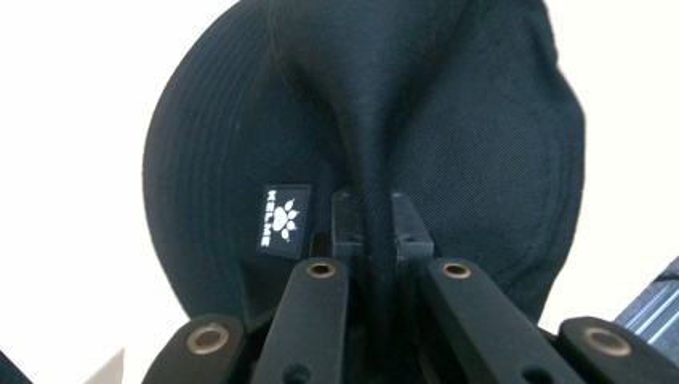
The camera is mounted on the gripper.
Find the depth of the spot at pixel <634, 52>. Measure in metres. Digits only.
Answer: 0.250
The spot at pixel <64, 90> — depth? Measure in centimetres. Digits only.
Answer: 23.1
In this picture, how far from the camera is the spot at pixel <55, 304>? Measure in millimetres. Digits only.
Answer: 226
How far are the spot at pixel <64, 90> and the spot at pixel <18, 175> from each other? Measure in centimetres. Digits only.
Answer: 6.4
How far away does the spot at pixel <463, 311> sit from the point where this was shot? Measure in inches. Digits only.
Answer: 2.4
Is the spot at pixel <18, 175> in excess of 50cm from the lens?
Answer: no
